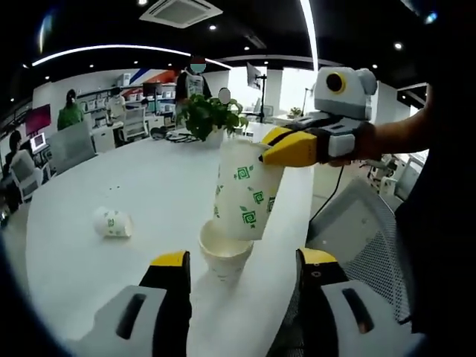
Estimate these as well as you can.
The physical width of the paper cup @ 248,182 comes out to 54 mm.
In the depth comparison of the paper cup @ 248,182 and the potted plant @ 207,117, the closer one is the paper cup.
